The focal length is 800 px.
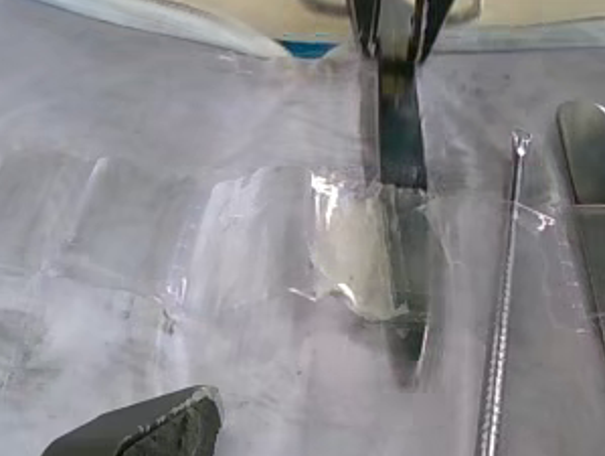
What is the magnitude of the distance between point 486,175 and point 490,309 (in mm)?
33

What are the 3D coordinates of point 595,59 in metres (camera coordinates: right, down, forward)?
(0.064, -0.037, 0.172)

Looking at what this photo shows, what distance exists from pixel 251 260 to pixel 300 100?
49mm

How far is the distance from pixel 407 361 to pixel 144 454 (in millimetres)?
44

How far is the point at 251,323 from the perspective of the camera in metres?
0.12

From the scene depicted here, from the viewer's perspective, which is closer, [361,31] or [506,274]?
[506,274]

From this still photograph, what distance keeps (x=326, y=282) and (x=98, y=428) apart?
0.158 ft

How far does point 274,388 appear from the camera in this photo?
0.354 ft

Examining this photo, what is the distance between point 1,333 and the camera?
0.375 feet

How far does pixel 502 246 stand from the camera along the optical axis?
0.414ft

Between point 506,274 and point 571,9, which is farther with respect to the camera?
point 571,9

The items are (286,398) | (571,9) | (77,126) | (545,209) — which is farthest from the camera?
(571,9)

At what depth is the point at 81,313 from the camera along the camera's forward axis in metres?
0.12

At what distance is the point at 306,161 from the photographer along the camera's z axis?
148 millimetres

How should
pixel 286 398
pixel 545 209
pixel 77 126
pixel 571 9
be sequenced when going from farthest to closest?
pixel 571 9 → pixel 77 126 → pixel 545 209 → pixel 286 398

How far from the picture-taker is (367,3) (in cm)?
16.8

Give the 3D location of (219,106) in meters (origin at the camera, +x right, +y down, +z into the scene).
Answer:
(-0.016, -0.024, 0.166)

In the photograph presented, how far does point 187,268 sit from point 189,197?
0.02m

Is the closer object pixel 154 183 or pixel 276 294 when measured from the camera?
pixel 276 294

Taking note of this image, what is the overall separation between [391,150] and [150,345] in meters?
0.06

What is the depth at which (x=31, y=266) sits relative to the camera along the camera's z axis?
0.13 m

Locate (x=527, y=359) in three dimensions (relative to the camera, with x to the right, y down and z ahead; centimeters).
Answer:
(3.1, 1.8, 10.8)

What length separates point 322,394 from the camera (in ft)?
0.35
